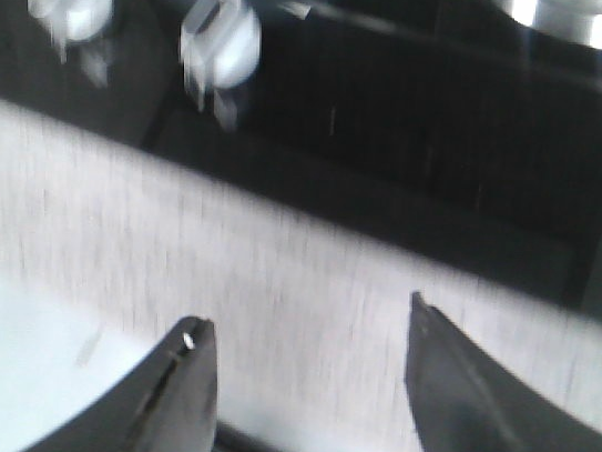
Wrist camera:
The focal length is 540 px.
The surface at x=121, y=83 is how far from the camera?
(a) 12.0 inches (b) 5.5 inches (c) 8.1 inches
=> (a) 12.0 inches
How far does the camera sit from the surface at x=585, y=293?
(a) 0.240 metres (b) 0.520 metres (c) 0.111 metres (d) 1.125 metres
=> (a) 0.240 metres
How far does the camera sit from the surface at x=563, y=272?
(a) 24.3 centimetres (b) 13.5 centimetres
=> (a) 24.3 centimetres
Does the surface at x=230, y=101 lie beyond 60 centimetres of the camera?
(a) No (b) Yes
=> (a) No
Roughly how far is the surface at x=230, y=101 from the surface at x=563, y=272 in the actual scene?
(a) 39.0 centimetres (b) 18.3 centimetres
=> (b) 18.3 centimetres
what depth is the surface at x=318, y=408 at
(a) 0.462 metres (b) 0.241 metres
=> (b) 0.241 metres
